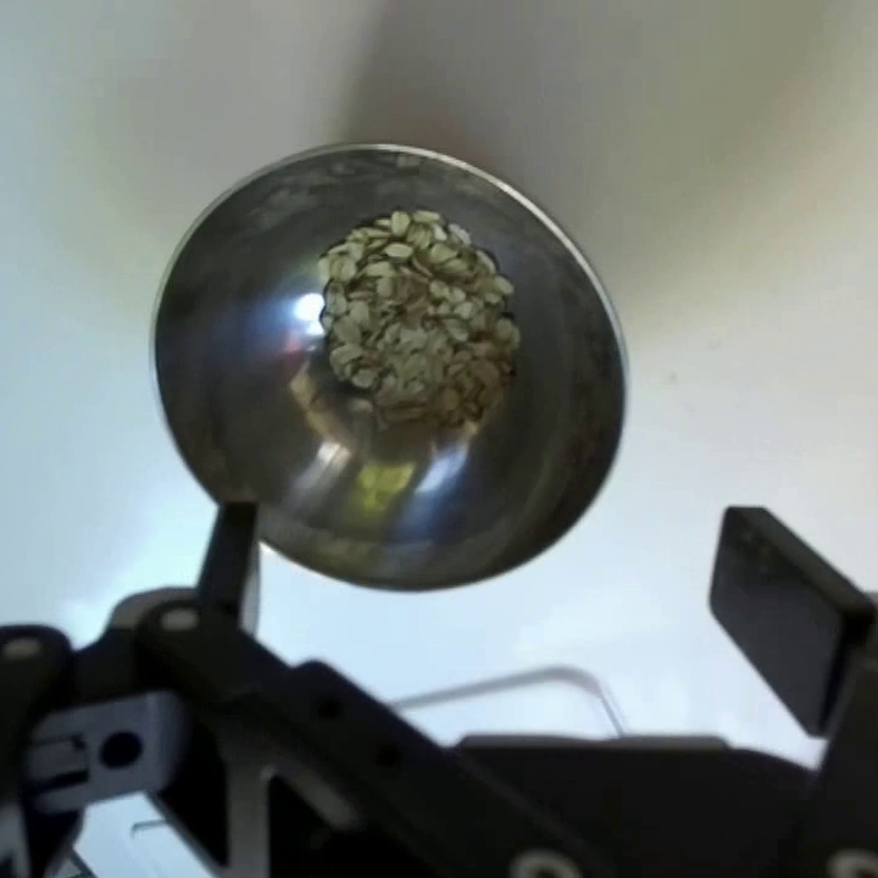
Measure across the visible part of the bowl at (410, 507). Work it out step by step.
Actual size ≈ 11.8 cm
Edge pixels: (210, 207), (571, 525)
Apparent size = sqrt((571 - 210)^2 + (525 - 207)^2) = 481 px
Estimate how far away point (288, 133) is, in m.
0.259
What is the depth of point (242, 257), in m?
0.231
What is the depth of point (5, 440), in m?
0.353
